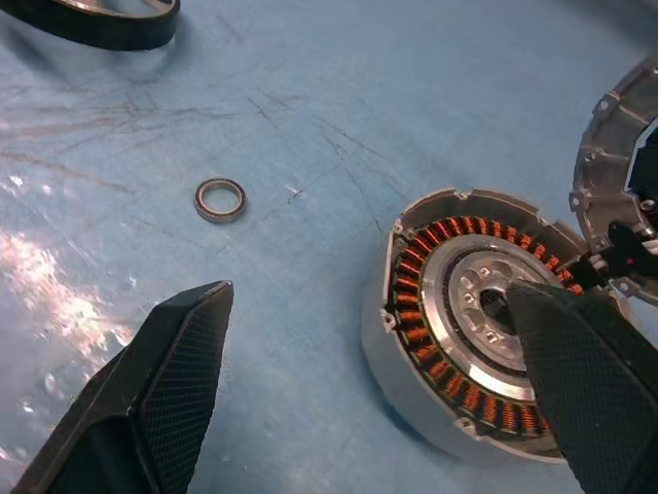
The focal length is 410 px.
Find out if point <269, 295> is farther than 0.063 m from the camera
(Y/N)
Y
